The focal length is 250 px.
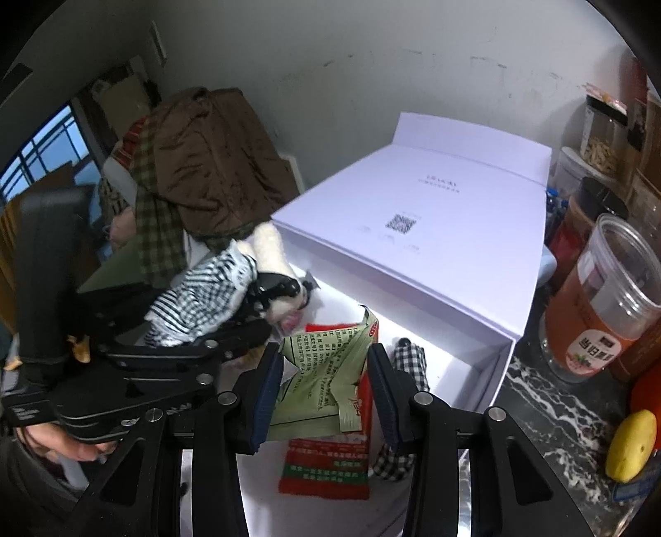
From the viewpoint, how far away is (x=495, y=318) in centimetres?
12.3

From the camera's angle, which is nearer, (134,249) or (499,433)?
(499,433)

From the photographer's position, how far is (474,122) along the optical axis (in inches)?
10.52

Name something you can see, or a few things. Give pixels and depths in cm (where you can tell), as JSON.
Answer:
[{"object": "crumpled green paper sachet", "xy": [326, 380]}, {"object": "open white cardboard box", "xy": [488, 372], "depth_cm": 13.3}, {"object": "jars", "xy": [599, 306]}, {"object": "brown jacket", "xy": [207, 157], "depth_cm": 55.8}]

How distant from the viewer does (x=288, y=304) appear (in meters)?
0.156

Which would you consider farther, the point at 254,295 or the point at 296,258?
the point at 296,258

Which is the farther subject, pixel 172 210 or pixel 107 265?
pixel 107 265

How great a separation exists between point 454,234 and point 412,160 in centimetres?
14.6

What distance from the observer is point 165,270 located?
0.581m

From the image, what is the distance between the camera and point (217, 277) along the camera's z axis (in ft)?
0.426

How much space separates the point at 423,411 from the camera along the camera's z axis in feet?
0.225

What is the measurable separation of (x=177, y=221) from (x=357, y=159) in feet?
1.578

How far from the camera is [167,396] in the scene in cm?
8.2

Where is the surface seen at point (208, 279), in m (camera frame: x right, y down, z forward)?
(-0.067, -0.002, 0.134)

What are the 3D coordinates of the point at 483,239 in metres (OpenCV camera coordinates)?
(0.117, -0.032, 0.162)

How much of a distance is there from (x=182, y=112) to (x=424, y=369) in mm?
744

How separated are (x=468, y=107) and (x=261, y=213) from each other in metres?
0.589

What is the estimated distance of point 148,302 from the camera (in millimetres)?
142
